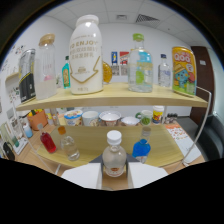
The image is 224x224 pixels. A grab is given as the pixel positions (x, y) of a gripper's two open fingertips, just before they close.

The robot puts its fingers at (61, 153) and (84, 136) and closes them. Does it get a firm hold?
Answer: No

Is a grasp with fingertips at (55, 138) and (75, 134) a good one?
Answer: Yes

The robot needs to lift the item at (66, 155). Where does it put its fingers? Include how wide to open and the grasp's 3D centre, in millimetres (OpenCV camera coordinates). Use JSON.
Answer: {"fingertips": [[54, 145], [75, 131]], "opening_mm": 67, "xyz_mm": [-109, 60, 178]}

